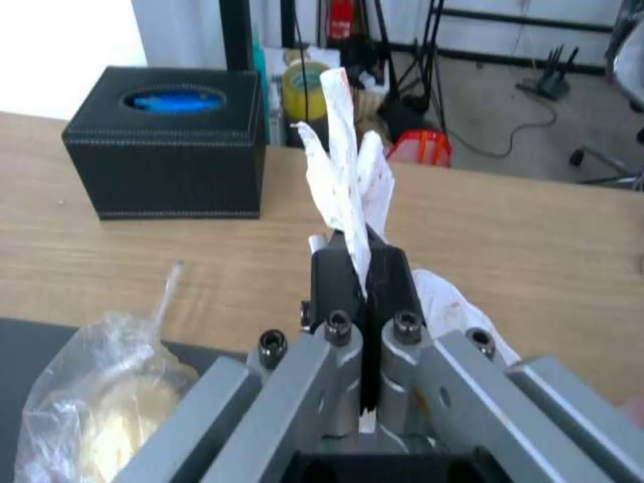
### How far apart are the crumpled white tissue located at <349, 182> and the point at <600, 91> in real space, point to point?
Close to 3211 millimetres.

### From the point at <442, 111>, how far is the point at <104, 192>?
It comes to 1697 millimetres.

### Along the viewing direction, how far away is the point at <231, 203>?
Roughly 404 millimetres.

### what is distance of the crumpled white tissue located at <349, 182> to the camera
About 131 millimetres from the camera.

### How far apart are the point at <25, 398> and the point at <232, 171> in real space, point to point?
It's about 247 millimetres.

